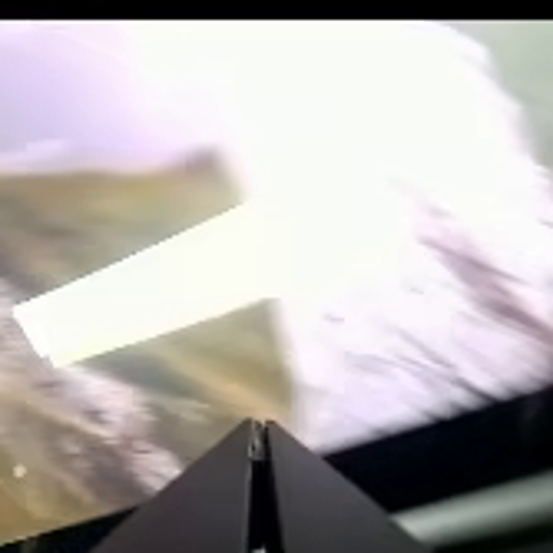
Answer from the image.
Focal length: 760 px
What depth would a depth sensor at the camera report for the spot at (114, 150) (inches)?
12.8 inches.
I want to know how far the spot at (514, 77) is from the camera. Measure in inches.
11.0 inches.
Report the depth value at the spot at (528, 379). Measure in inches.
12.0 inches.
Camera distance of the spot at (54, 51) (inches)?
12.6 inches.
